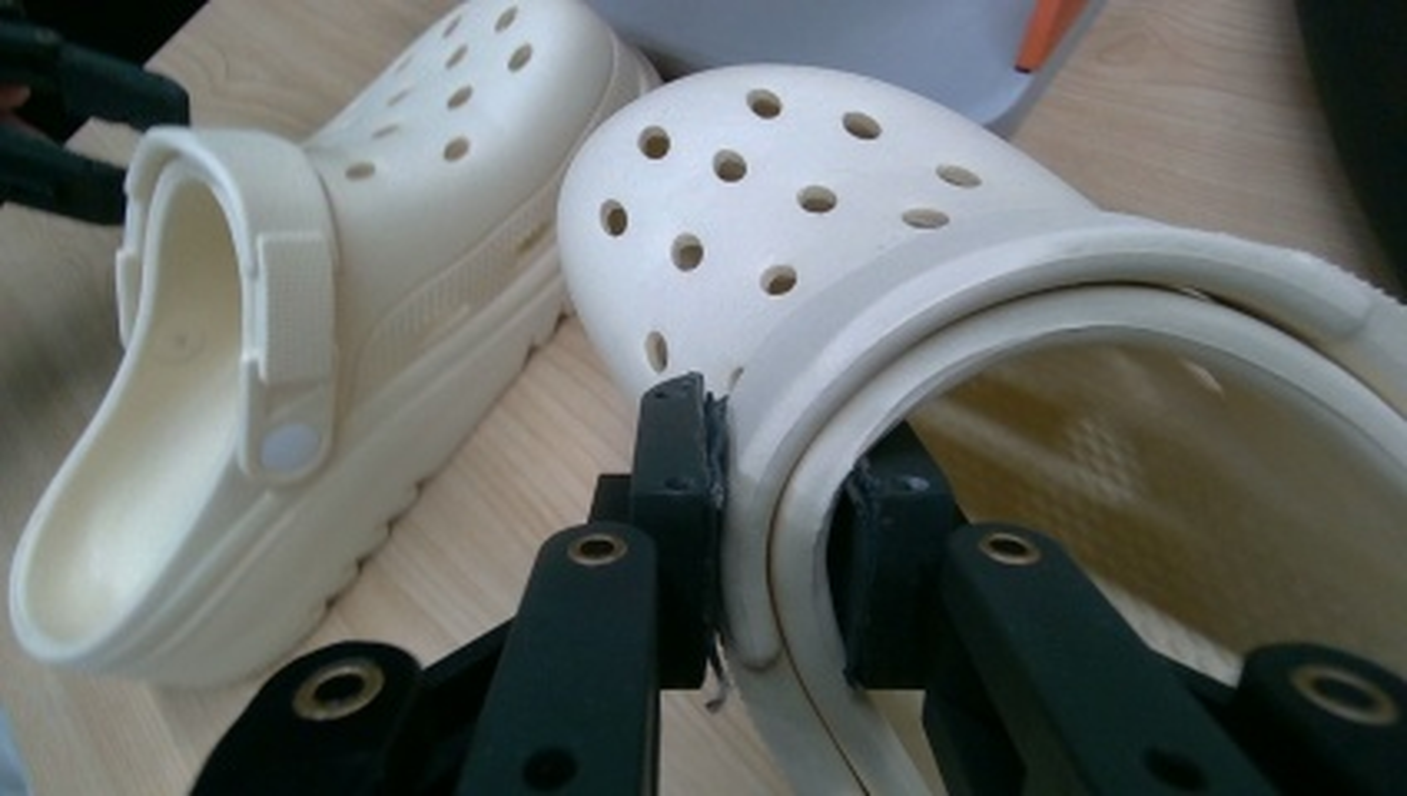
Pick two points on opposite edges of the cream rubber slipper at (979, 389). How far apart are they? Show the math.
Physical span ~ 7.4 cm
Edges: (731, 453), (1371, 289)
Span in the image = sqrt((1371 - 731)**2 + (453 - 289)**2) = 661 px
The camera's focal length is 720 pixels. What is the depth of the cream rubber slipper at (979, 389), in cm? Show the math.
Depth = focal length * physical span / span in the image = 720 * 7.4 / 661 = 8.1 cm
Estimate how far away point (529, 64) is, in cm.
21.0
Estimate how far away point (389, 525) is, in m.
0.239
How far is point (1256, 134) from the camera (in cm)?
20.0
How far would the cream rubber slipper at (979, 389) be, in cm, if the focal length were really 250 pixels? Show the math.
Depth = focal length * physical span / span in the image = 250 * 7.4 / 661 = 2.8 cm
